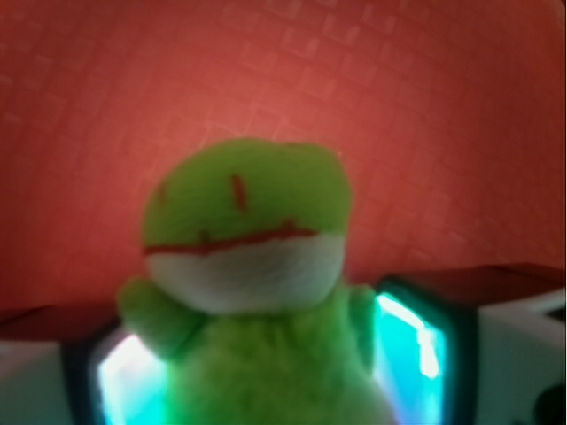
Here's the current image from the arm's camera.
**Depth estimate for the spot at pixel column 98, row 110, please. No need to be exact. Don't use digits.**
seven centimetres

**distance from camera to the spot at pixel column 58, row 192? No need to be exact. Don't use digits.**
seven centimetres

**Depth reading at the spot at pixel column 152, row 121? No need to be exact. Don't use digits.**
seven centimetres

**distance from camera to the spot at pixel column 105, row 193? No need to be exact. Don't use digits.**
seven centimetres

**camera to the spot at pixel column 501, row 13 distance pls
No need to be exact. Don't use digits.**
eight centimetres

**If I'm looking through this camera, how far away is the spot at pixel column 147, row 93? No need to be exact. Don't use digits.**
seven centimetres

